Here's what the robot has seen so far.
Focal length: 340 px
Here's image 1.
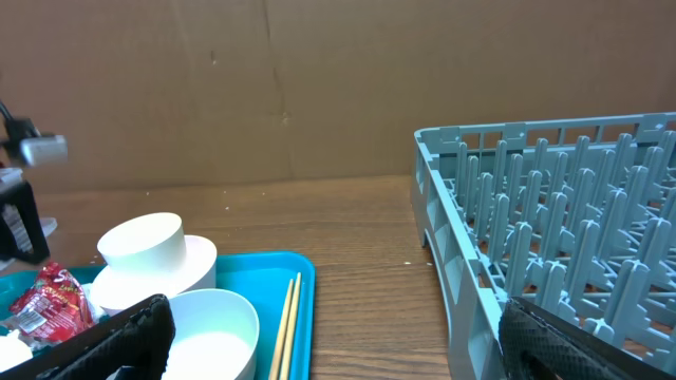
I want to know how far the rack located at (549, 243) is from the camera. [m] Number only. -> 0.359
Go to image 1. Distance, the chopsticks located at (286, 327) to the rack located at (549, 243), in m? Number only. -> 0.285
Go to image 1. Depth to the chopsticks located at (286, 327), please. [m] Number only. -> 0.320
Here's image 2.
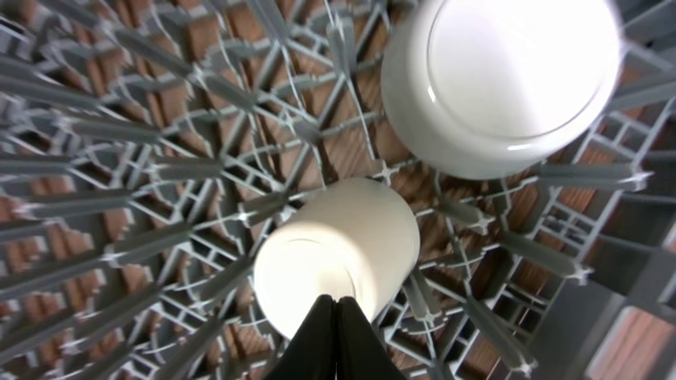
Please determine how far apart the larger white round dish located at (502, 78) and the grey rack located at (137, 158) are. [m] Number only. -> 0.247
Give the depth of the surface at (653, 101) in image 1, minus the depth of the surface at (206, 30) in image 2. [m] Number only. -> 0.295
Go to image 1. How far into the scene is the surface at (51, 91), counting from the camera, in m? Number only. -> 0.610
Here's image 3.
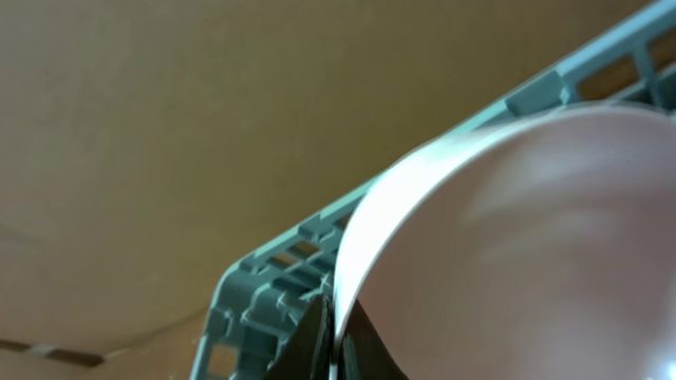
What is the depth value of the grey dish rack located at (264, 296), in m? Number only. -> 0.392
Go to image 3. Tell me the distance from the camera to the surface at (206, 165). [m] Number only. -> 0.346
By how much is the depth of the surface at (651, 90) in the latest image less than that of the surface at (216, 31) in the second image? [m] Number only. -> 0.057
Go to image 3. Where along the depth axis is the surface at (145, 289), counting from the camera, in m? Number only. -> 0.547
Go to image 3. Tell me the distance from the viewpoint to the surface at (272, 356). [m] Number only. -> 0.377
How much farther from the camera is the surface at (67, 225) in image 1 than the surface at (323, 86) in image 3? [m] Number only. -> 0.294
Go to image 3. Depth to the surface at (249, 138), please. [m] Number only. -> 0.321
